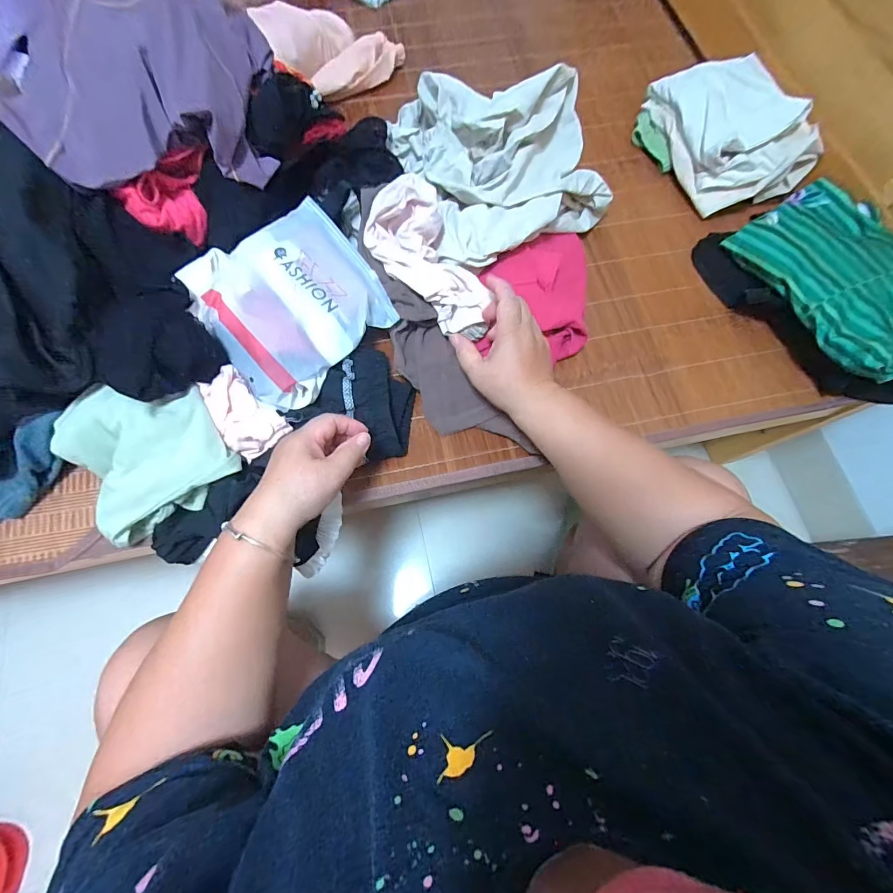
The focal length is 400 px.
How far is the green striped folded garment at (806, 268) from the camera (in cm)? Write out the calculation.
Edge pixels: (743, 226), (892, 381)
True span ~ 25.1 cm
Span in the image = sqrt((892 - 743)**2 + (381 - 226)**2) = 215 px
Depth = focal length * true span / span in the image = 400 * 25.1 / 215 = 46.7 cm
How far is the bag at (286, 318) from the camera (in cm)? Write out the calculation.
Edge pixels: (202, 255), (314, 401)
True span ~ 20.7 cm
Span in the image = sqrt((314 - 202)**2 + (401 - 255)**2) = 184 px
Depth = focal length * true span / span in the image = 400 * 20.7 / 184 = 45.0 cm
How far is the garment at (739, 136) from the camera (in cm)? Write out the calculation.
Edge pixels: (648, 154), (811, 100)
True span ~ 25.6 cm
Span in the image = sqrt((811 - 648)**2 + (154 - 100)**2) = 172 px
Depth = focal length * true span / span in the image = 400 * 25.6 / 172 = 59.5 cm
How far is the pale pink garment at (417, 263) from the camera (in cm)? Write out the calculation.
Edge pixels: (391, 182), (473, 340)
True span ~ 19.9 cm
Span in the image = sqrt((473 - 391)**2 + (340 - 182)**2) = 178 px
Depth = focal length * true span / span in the image = 400 * 19.9 / 178 = 44.7 cm
